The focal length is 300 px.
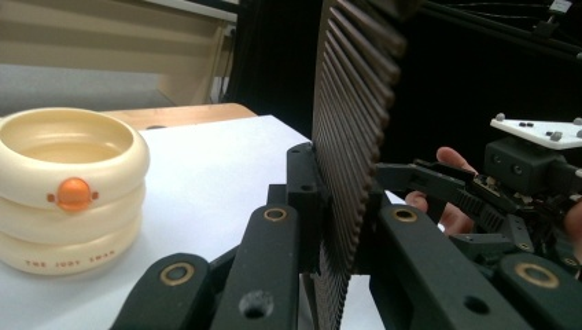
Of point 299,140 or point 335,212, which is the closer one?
point 335,212

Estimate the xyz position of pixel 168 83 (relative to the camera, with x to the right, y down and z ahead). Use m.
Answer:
(-0.860, -0.573, 2.079)

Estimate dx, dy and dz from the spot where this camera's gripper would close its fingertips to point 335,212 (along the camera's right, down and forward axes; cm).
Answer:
(0.3, 0.6, -2.9)

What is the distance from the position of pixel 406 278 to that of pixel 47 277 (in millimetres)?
270

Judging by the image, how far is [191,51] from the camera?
1.72 m

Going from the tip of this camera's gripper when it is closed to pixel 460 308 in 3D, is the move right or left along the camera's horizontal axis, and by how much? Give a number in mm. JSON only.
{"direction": "right", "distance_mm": 18}

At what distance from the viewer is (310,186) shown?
0.09 metres

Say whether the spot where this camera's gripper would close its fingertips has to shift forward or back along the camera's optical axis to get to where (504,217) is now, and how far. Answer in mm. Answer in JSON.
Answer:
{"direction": "forward", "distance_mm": 98}

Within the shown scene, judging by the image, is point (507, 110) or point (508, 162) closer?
point (508, 162)

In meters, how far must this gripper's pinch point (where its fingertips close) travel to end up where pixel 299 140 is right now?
0.47

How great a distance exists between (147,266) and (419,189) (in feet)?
0.81

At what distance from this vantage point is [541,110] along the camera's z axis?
2.940ft

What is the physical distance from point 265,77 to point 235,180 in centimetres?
122.5

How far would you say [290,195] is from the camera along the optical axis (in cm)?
8.8

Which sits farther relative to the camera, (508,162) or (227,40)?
(227,40)

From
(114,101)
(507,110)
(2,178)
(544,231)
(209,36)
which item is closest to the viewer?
(2,178)

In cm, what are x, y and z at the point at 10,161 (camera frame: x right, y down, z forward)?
(-16.9, -0.2, 17.8)

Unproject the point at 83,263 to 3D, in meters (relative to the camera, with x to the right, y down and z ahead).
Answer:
(-0.156, 0.073, 0.221)

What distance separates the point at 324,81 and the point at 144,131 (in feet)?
1.34

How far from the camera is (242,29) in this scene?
142.8 cm

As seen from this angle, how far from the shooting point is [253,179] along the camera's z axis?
0.43 meters

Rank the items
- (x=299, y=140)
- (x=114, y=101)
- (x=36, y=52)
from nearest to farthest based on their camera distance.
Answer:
1. (x=299, y=140)
2. (x=36, y=52)
3. (x=114, y=101)

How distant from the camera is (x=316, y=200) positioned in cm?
8.8

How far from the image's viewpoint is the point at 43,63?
1257mm

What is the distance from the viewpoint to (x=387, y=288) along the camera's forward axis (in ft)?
0.24

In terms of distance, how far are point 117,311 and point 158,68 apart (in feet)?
5.48

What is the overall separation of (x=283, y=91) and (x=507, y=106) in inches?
36.46
